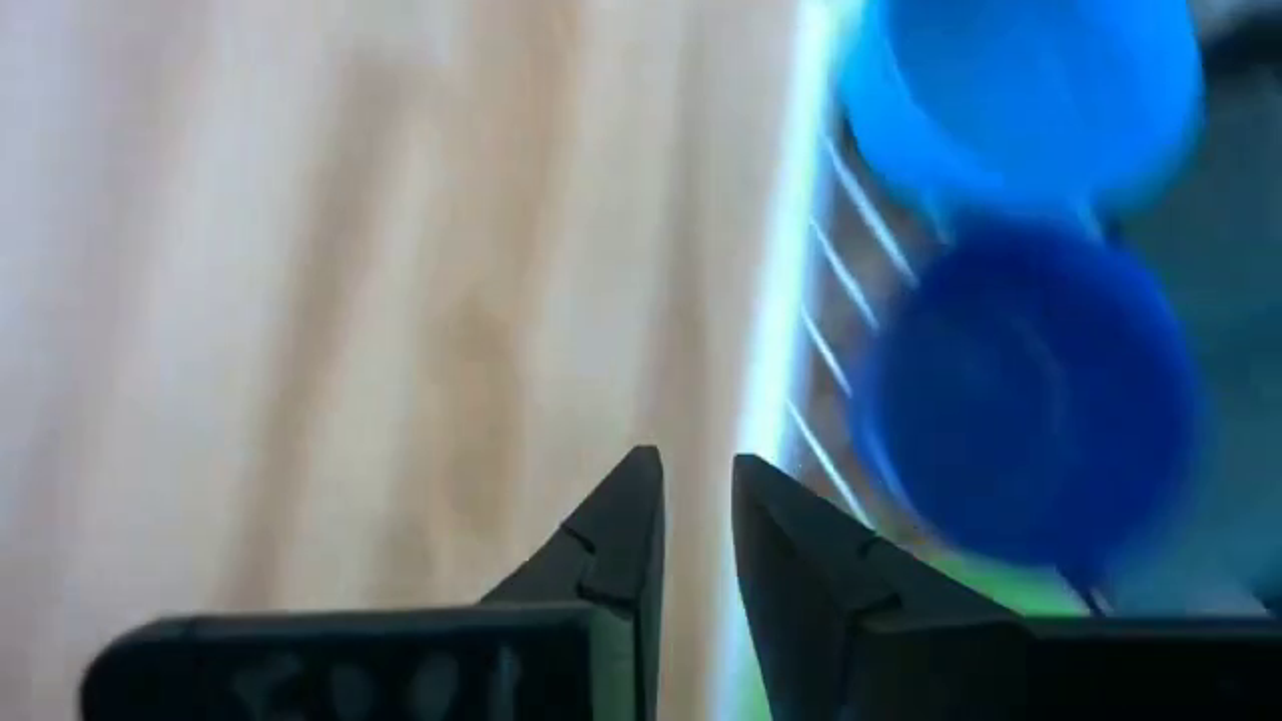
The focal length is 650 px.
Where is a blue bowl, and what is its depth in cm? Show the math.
Position in the image: (1026, 417)
Edges: (933, 530), (1142, 268)
Apparent size = sqrt((1142 - 933)**2 + (530 - 268)**2) = 335 px
True size ~ 11.6 cm
Distance = focal length * true size / apparent size = 650 * 11.6 / 335 = 22.5 cm
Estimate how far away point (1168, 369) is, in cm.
21.9
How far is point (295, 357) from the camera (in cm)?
22.3
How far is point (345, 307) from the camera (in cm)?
22.8
